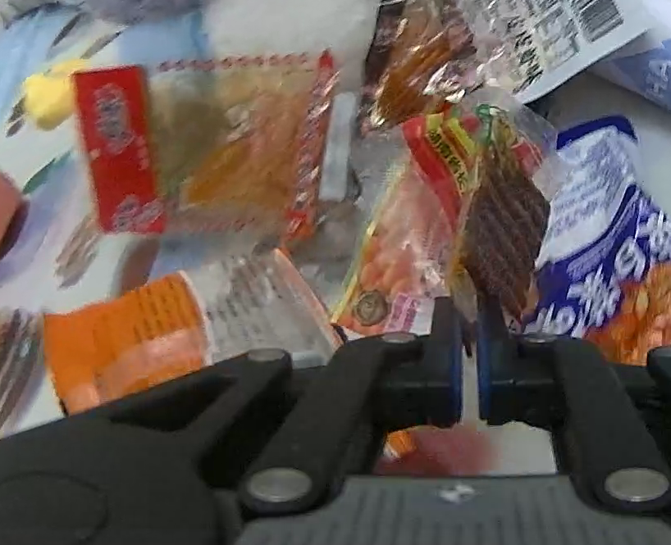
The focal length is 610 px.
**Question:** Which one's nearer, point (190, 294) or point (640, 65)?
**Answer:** Point (190, 294)

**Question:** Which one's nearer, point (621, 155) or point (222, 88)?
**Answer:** Point (621, 155)

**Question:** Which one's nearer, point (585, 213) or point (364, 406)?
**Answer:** Point (364, 406)

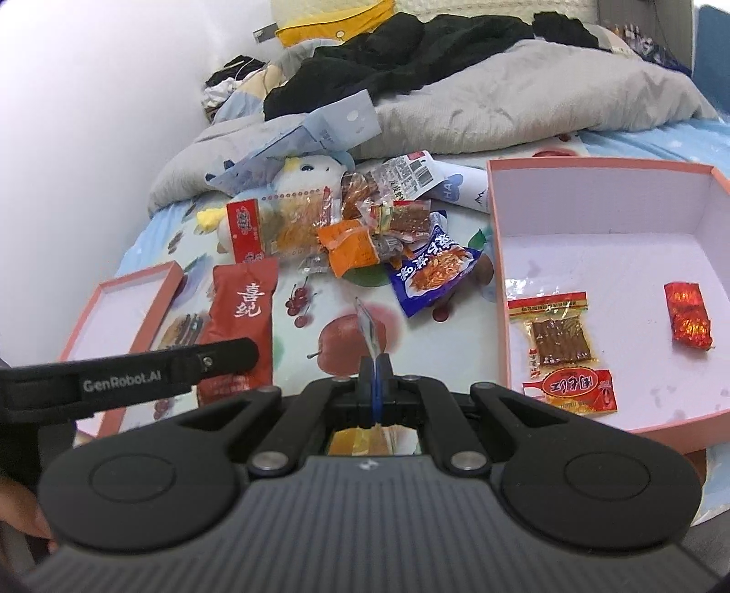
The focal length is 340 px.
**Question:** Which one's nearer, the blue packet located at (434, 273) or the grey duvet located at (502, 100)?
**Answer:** The blue packet

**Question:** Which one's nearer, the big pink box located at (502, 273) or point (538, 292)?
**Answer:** The big pink box located at (502, 273)

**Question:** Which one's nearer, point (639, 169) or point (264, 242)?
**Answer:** Point (639, 169)

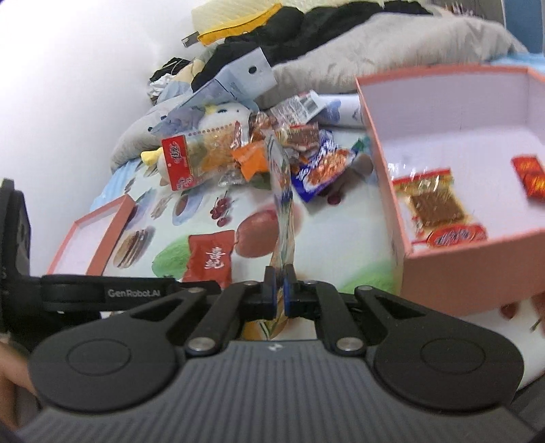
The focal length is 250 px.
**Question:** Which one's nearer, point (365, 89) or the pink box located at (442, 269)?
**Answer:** The pink box located at (442, 269)

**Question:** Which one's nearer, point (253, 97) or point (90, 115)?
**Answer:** Point (253, 97)

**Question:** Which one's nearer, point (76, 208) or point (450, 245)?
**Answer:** Point (450, 245)

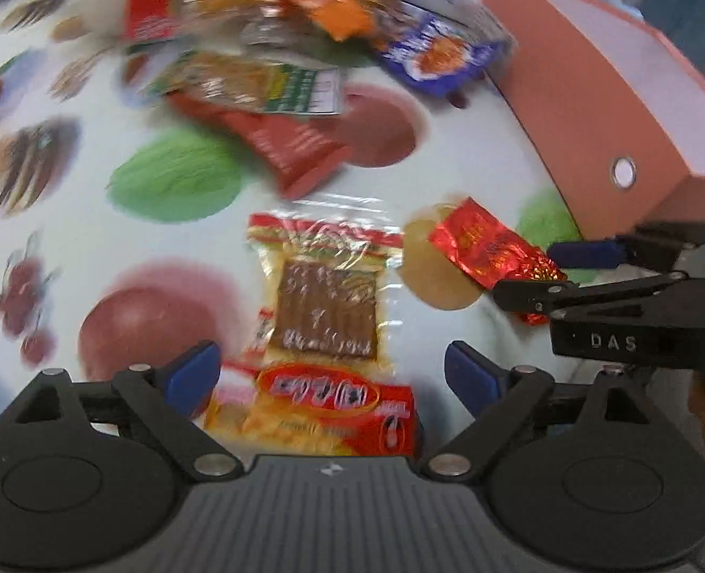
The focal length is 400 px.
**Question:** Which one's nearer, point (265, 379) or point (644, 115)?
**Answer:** Point (265, 379)

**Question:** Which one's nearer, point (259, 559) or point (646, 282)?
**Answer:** Point (259, 559)

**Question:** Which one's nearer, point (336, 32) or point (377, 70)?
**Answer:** Point (336, 32)

